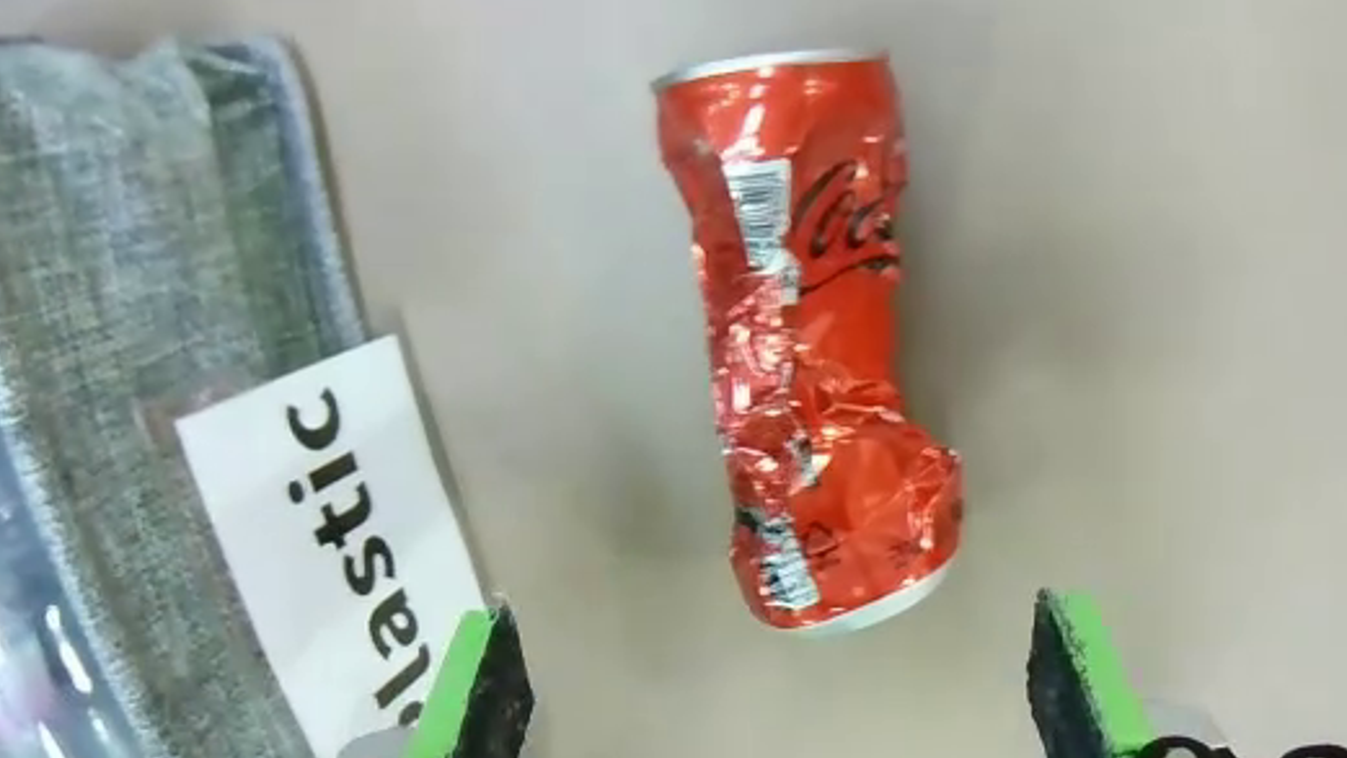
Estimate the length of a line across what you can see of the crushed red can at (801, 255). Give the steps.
Actual size: about 11.8 cm
Edges: (768, 56), (864, 625)
Size in pixels = sqrt((864 - 768)^2 + (625 - 56)^2) = 577 px
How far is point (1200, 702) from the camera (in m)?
0.249
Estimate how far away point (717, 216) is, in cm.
18.2
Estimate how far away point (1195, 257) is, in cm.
21.9
